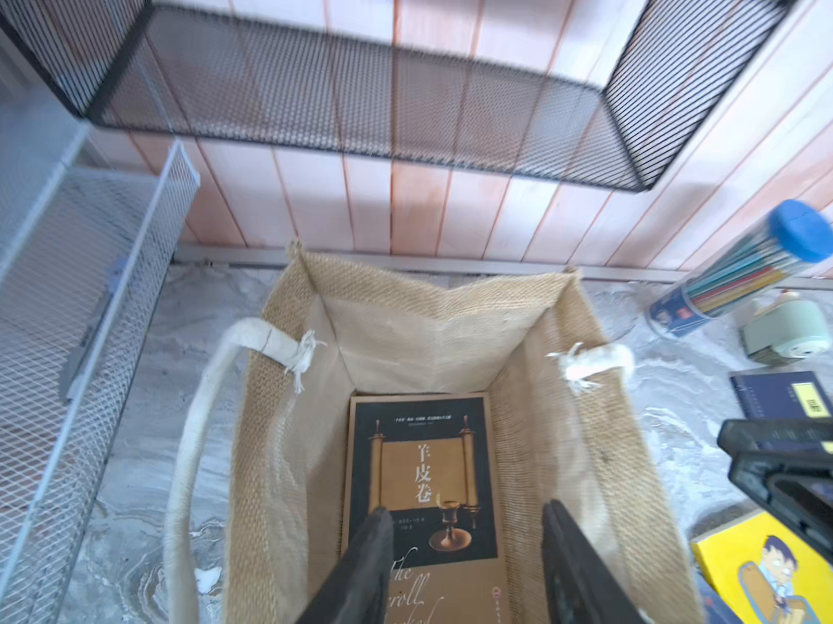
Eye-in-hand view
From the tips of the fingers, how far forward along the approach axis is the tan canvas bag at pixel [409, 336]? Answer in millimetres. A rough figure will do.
Approximately 164 millimetres.
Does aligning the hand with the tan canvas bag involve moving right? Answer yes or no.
No.
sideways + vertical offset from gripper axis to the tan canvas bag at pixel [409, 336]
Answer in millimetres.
44 millimetres to the left; 40 millimetres down.
